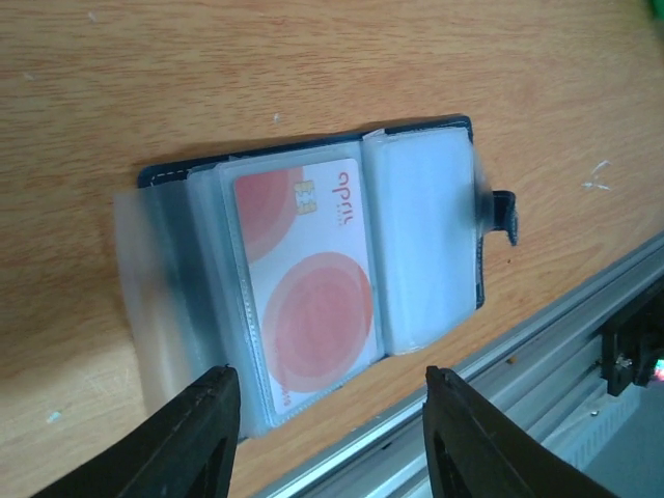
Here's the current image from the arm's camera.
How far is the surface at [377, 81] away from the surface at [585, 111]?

My estimate is 18.9 cm.

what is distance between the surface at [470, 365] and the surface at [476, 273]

Roughly 6.9 cm in a straight line.

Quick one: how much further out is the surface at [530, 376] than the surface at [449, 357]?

5.5 cm behind.

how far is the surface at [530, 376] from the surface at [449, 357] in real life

Estimated: 9.6 cm.

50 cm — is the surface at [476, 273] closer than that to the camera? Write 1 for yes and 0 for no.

1

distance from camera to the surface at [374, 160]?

The depth is 16.2 cm.

